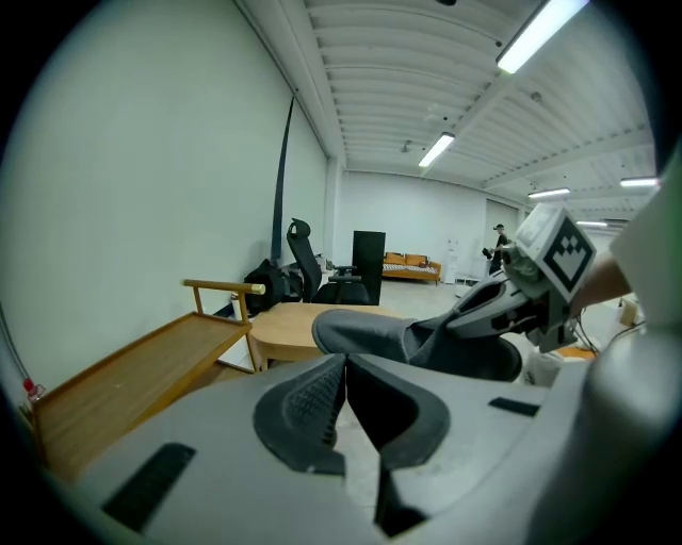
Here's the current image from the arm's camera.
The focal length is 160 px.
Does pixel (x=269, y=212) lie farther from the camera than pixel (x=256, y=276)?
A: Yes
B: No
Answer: A: Yes
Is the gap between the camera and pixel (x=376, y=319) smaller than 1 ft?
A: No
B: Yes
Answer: B: Yes
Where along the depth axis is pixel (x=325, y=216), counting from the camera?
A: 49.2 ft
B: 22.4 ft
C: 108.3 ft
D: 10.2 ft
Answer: D: 10.2 ft
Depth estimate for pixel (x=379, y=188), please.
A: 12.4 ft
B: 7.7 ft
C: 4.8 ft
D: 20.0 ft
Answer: A: 12.4 ft
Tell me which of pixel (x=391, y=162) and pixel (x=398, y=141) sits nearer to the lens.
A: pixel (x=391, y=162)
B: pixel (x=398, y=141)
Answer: B: pixel (x=398, y=141)
